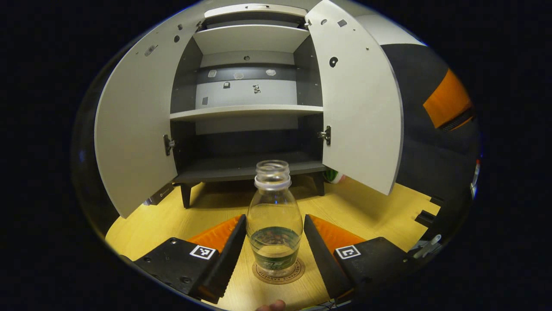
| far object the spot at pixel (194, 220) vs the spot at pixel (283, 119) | the spot at pixel (283, 119) |
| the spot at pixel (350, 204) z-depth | 38.8 centimetres |
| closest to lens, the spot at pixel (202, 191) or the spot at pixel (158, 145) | the spot at pixel (158, 145) |
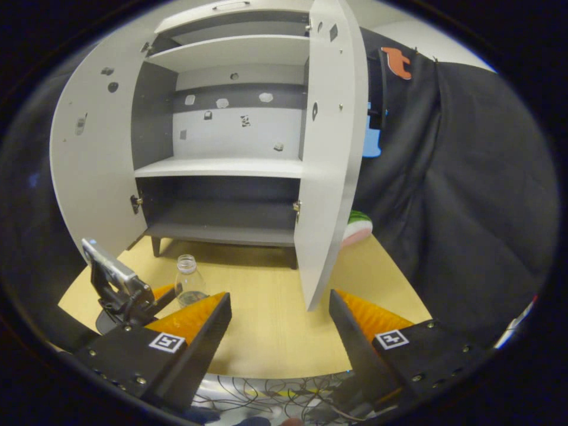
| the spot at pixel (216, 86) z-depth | 53.2 centimetres |
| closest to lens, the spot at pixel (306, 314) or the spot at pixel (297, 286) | the spot at pixel (306, 314) |
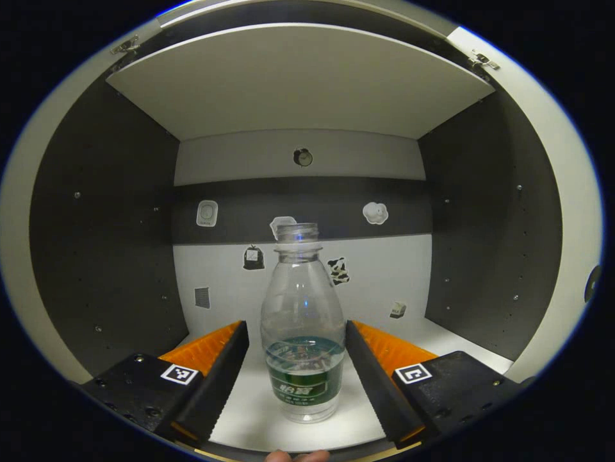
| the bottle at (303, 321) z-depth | 12.3 centimetres |
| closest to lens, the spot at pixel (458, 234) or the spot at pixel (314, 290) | the spot at pixel (314, 290) |
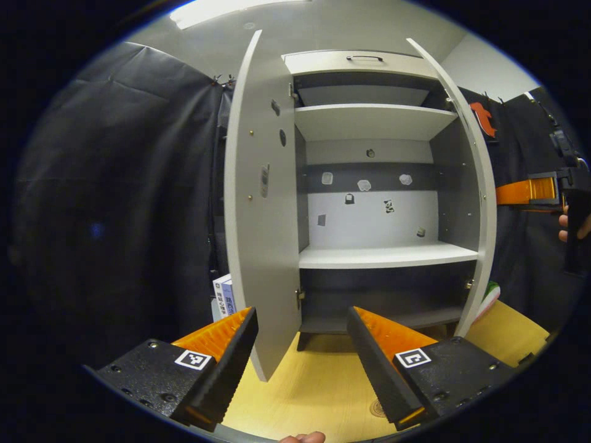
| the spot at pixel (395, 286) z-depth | 62.0 centimetres |
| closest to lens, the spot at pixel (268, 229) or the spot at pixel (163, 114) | the spot at pixel (268, 229) |
